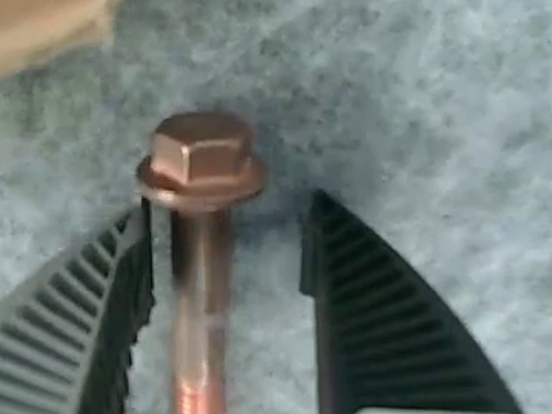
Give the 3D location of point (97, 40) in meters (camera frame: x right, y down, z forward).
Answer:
(-0.029, -0.027, 0.109)

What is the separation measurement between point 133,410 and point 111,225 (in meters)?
0.041

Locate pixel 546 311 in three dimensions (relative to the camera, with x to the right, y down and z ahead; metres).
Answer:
(0.049, 0.019, 0.134)

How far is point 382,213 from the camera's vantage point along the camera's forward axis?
124mm

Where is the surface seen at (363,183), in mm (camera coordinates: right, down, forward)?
(15, -4, 122)

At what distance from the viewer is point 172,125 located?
10.5 centimetres

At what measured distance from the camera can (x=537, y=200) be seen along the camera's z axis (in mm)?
126

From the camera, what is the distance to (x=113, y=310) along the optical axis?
10.0 centimetres

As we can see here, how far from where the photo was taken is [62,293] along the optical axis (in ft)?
0.329

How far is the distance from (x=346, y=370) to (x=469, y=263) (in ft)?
0.161

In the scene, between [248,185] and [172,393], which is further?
[172,393]

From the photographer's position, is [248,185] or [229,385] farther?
[229,385]

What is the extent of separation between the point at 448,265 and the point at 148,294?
0.054 metres

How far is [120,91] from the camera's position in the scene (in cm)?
11.2

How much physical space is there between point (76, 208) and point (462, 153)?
0.067 m

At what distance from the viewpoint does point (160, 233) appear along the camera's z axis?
0.403 feet

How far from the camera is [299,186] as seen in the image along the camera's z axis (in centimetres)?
12.1

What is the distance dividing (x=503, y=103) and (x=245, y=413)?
73 mm

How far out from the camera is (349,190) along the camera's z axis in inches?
4.80

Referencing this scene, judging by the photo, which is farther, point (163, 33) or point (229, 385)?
point (229, 385)
